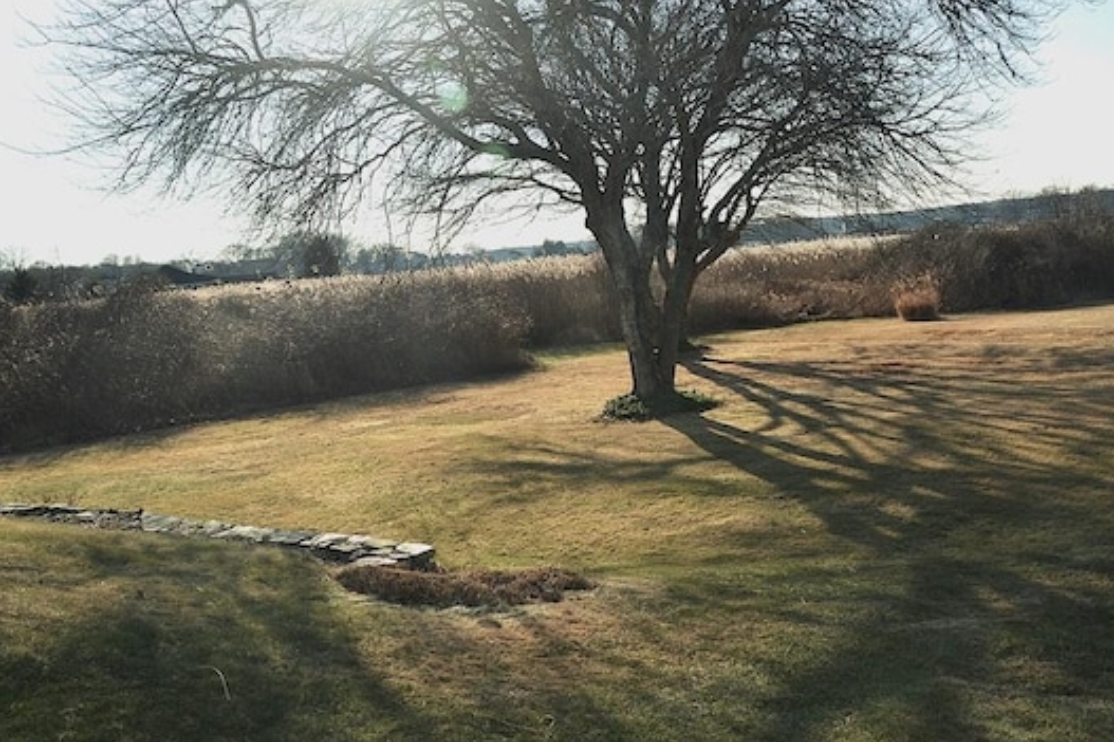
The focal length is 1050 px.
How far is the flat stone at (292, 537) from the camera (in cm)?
767.2
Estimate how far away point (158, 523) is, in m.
8.199
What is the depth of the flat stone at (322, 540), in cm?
754.7
